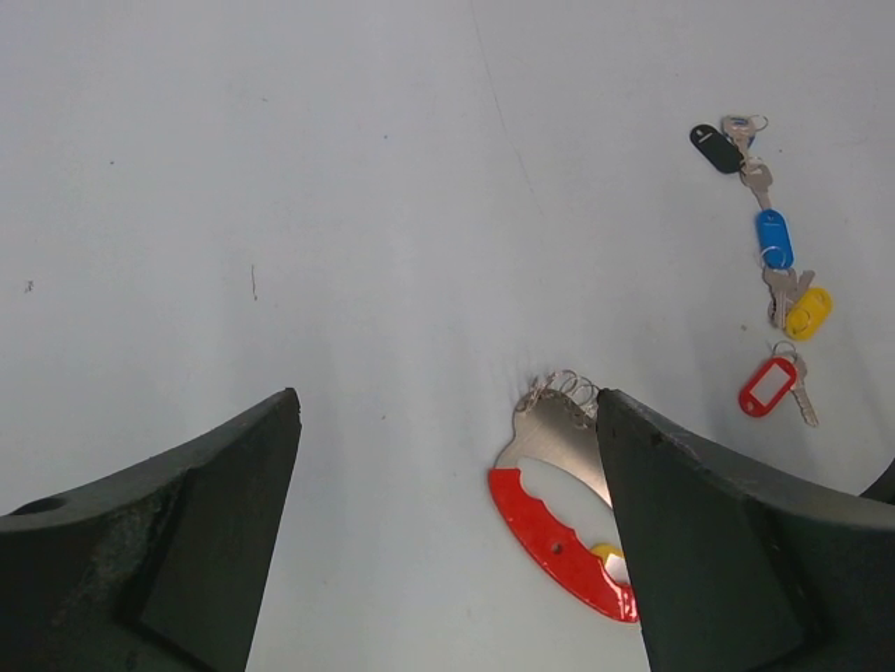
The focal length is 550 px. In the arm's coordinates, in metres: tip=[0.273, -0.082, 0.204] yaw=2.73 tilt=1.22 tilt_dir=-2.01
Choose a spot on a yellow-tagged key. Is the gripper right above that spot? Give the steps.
Yellow-tagged key: at (808, 311)
Going straight down, the gripper lands at: (423, 474)
Gap right in the picture ≈ 0.267 m
Gap up in the picture ≈ 0.111 m
Picture right, in the arm's axes = (cos(yaw), sin(yaw)) = (cos(2.73), sin(2.73)) = (-0.916, 0.400)
Picture up, in the arm's axes = (-sin(yaw), cos(yaw)) = (-0.400, -0.916)
Move = gap right × picture right + gap up × picture up = 0.267 × (-0.916, 0.400) + 0.111 × (-0.400, -0.916) = (-0.289, 0.005) m
Target = tip + move = (0.273, -0.082) + (-0.289, 0.005) = (-0.016, -0.077) m
Length of the move = √((-0.289)² + 0.005²) = 0.289 m
Lined up (within 0.02 m)? 0.289 ≥ 0.02, so no
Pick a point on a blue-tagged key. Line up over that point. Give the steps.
Blue-tagged key: at (775, 245)
Going straight down, the gripper lands at: (423, 474)
Gap right in the picture ≈ 0.253 m
Gap up in the picture ≈ 0.162 m
Picture right, in the arm's axes = (cos(yaw), sin(yaw)) = (cos(2.73), sin(2.73)) = (-0.916, 0.400)
Picture up, in the arm's axes = (-sin(yaw), cos(yaw)) = (-0.400, -0.916)
Move = gap right × picture right + gap up × picture up = 0.253 × (-0.916, 0.400) + 0.162 × (-0.400, -0.916) = (-0.297, -0.047) m
Target = tip + move = (0.273, -0.082) + (-0.297, -0.047) = (-0.024, -0.129) m
Length of the move = √((-0.297)² + (-0.047)²) = 0.301 m
Already lined up (within 0.02 m)? 0.301 ≥ 0.02, so no
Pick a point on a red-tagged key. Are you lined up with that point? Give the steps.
Red-tagged key: at (772, 381)
Going straight down, the gripper lands at: (423, 474)
Gap right in the picture ≈ 0.234 m
Gap up in the picture ≈ 0.062 m
Picture right, in the arm's axes = (cos(yaw), sin(yaw)) = (cos(2.73), sin(2.73)) = (-0.916, 0.400)
Picture up, in the arm's axes = (-sin(yaw), cos(yaw)) = (-0.400, -0.916)
Move = gap right × picture right + gap up × picture up = 0.234 × (-0.916, 0.400) + 0.062 × (-0.400, -0.916) = (-0.239, 0.037) m
Target = tip + move = (0.273, -0.082) + (-0.239, 0.037) = (0.034, -0.045) m
Length of the move = √((-0.239)² + 0.037²) = 0.242 m
Lined up (within 0.02 m)? 0.242 ≥ 0.02, so no
